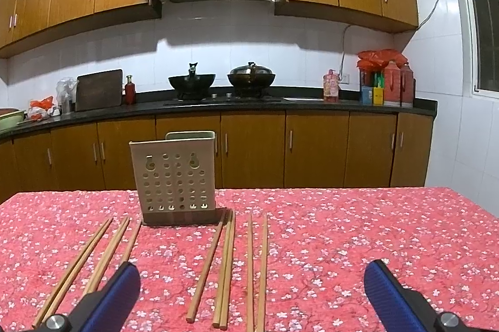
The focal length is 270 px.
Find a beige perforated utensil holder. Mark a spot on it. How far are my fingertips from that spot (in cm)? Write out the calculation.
Where the fingertips would meet: pixel (255, 263), depth ≈ 12.9 cm
Beige perforated utensil holder: pixel (175, 170), depth ≈ 40.3 cm
Forward = object depth − fingertip depth = 40.3 − 12.9 = 27.4 cm
Right of the fingertips ≈ -12.2 cm
Down from the fingertips ≈ -6.7 cm
Total distance = √(forward² + right² + down²) = √(27.4² + (-12.2)² + (-6.7)²) = 30.7 cm
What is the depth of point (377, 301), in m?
0.097
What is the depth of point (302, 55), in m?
1.944
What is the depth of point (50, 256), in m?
0.316
